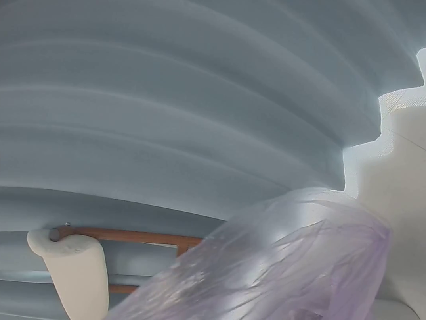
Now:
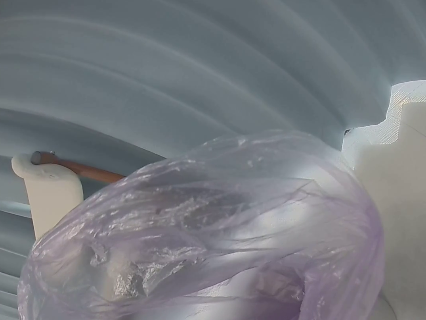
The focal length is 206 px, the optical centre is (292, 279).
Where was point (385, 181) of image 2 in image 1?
[389, 195]
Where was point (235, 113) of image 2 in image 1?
[241, 155]
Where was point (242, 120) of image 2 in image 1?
[248, 160]
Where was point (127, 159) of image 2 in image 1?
[144, 215]
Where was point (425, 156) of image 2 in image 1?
[423, 167]
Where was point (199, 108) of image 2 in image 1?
[203, 156]
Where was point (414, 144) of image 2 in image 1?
[410, 155]
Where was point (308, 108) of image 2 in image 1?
[307, 137]
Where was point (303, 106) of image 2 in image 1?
[302, 136]
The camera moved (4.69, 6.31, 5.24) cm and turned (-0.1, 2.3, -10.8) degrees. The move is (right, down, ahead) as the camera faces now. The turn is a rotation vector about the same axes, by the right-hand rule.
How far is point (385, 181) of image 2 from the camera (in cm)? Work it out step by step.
Same point in image 1: (389, 195)
Lens distortion: too large to triangulate
Depth by eye ≈ 42.6 cm
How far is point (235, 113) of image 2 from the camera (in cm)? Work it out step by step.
Same point in image 1: (241, 155)
Lens distortion: too large to triangulate
Depth by eye ≈ 37.8 cm
